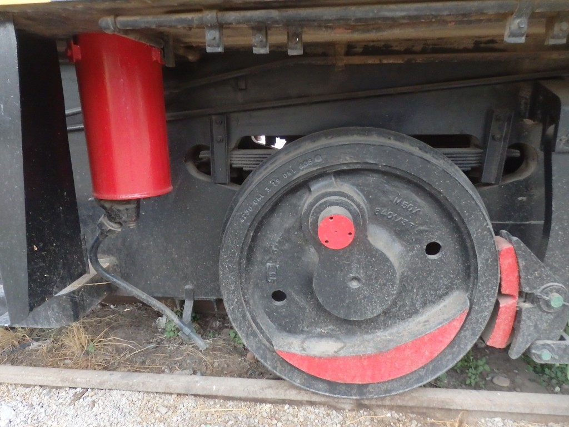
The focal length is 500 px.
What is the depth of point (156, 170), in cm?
174.0
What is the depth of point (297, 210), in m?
1.780
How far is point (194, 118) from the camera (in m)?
1.997
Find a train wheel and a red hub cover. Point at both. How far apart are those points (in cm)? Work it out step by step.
Train wheel: pixel (358, 262), depth ≈ 172.2 cm
Red hub cover: pixel (336, 232), depth ≈ 160.2 cm
Difference in the image plane ≈ 14.1 cm
Depth difference = 172.2 - 160.2 = 12.0 cm
Total distance = √(difference in the image plane² + depth difference²) = √(14.1² + 12.0²) = 18.5 cm
